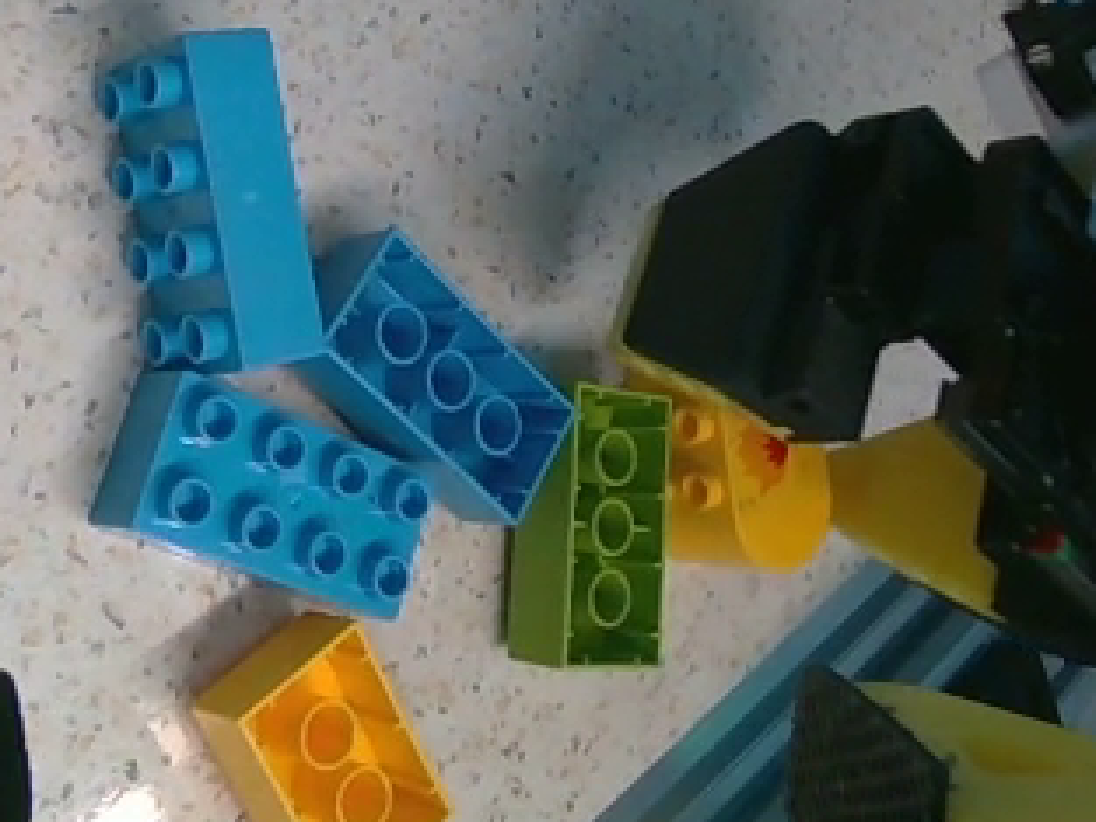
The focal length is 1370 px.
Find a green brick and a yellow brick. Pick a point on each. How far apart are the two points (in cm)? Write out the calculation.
Green brick: pixel (611, 522), depth ≈ 31.8 cm
Yellow brick: pixel (334, 753), depth ≈ 26.6 cm
Gap across the image ≈ 7.1 cm
Depth gap = 31.8 - 26.6 = 5.2 cm
Distance = √(gap across the image² + depth gap²) = √(7.1² + 5.2²) = 8.8 cm
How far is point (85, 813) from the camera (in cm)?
25.4
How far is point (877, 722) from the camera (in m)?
0.080
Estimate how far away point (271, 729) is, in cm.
26.4
